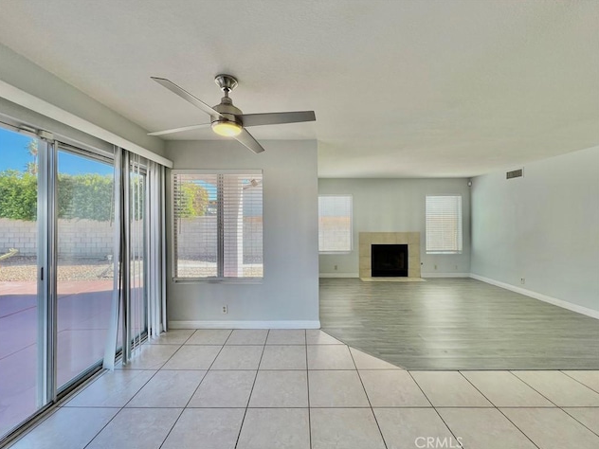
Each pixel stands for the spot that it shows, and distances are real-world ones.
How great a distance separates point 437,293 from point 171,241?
5.20 m

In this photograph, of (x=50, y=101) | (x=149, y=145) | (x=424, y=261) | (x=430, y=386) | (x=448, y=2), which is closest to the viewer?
(x=448, y=2)

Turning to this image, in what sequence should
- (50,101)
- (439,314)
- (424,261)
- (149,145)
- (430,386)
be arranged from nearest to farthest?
(50,101), (430,386), (149,145), (439,314), (424,261)

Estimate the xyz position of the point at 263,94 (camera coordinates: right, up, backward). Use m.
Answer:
(-0.32, 1.13, -2.25)

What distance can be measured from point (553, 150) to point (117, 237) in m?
6.26

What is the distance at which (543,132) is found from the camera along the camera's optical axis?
3.33 metres

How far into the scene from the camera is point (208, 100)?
2358 mm

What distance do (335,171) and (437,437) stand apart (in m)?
4.97

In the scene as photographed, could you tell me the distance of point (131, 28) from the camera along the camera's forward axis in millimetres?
1487

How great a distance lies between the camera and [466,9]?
1.37 metres

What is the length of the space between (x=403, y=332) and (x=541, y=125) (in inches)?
120

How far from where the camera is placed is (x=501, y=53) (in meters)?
1.73

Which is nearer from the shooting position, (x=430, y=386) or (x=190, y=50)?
(x=190, y=50)

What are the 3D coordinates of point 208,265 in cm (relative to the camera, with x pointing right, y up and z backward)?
(-127, -57, -360)

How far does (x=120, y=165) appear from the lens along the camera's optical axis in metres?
2.72

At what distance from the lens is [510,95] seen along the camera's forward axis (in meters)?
2.31

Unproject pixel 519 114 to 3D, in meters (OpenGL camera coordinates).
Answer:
(2.32, 1.16, -2.74)

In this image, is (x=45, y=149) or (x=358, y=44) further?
(x=45, y=149)

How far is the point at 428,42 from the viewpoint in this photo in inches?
63.3

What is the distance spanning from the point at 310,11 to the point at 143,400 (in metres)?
3.05

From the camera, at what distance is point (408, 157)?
185 inches

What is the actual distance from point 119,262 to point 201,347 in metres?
1.34

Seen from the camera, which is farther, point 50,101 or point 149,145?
point 149,145
